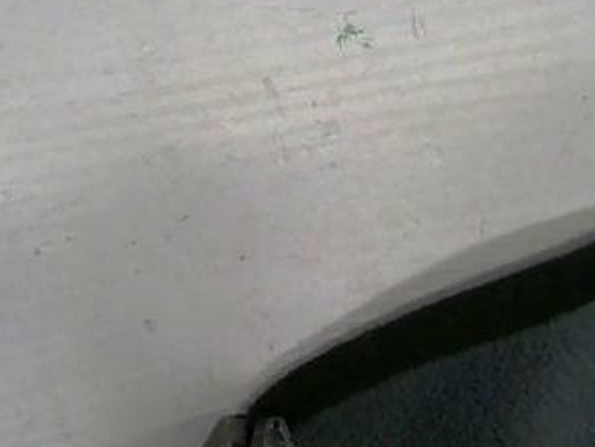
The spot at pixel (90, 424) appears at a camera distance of 14 cm.
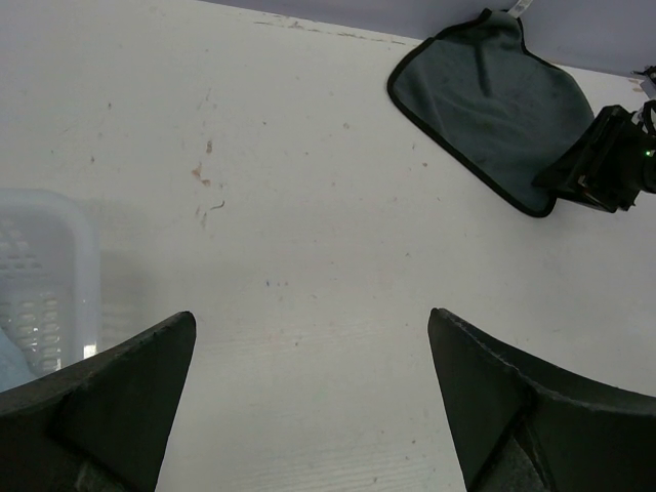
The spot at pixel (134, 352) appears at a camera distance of 10 cm.
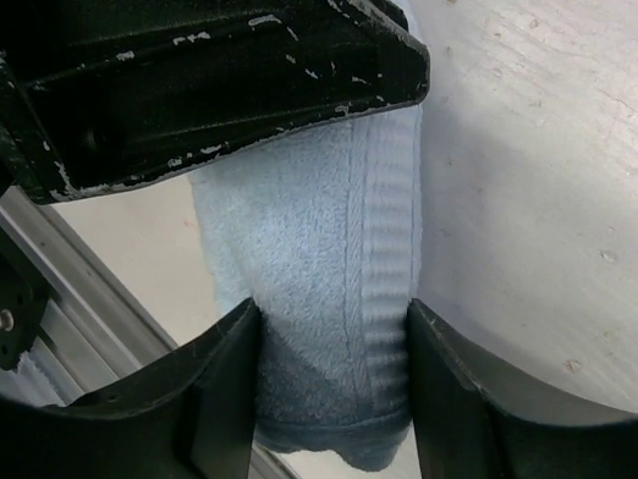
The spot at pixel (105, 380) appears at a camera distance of 27 cm.
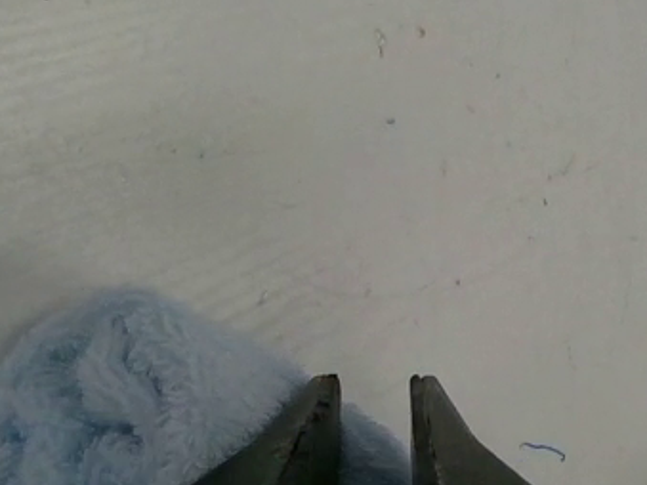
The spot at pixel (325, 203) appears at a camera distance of 18 cm.
